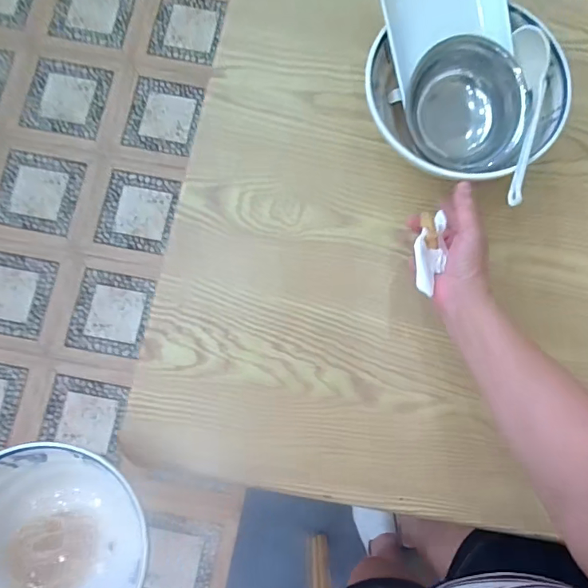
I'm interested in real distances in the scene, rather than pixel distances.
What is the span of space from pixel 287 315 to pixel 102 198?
1043 mm

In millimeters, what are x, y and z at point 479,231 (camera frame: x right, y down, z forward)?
(180, -60, 434)

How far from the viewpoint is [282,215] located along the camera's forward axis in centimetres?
56.9

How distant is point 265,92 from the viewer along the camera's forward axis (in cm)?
60.6

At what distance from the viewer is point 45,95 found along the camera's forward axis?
57.98 inches

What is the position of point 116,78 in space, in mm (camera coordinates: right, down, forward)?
(-500, -612, 1466)

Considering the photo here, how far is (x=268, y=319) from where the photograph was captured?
54.6cm

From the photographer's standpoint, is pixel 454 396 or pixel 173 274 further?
pixel 173 274

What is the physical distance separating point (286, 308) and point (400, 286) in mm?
137

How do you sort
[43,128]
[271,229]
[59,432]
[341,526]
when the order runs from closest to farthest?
[271,229] < [341,526] < [59,432] < [43,128]

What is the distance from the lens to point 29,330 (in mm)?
1325

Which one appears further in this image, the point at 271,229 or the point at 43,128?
the point at 43,128

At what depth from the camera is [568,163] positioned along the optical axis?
1.838 ft

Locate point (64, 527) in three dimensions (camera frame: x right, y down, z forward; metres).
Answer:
(-0.250, 0.259, 0.522)

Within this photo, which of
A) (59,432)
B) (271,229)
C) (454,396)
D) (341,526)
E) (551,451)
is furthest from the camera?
(59,432)

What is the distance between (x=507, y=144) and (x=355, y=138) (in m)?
0.182

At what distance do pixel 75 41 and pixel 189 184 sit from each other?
1181 millimetres

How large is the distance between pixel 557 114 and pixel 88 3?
1511 mm

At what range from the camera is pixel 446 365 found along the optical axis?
50.9 cm

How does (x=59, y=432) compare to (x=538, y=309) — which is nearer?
(x=538, y=309)

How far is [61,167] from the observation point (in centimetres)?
142.3

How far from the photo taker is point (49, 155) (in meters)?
1.430

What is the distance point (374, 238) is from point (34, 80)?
1.359 metres
